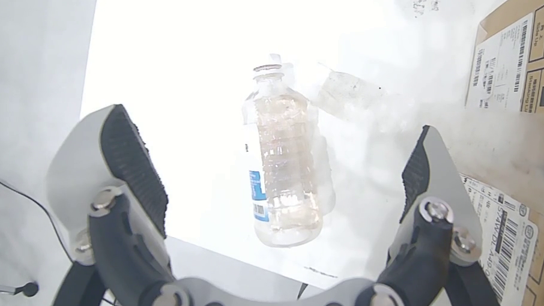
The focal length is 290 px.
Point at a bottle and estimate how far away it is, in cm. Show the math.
Location: (275, 115)
Endpoints: (269, 59), (290, 246)
Span in the image = √((290 − 269)² + (246 − 59)²) = 188 px
Actual span ≈ 17.7 cm
Distance from the camera = focal length × actual span ÷ span in the image = 290 × 17.7 ÷ 188 = 27.3 cm
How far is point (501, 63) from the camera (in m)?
0.204
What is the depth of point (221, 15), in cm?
33.7
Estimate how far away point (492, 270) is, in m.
0.172
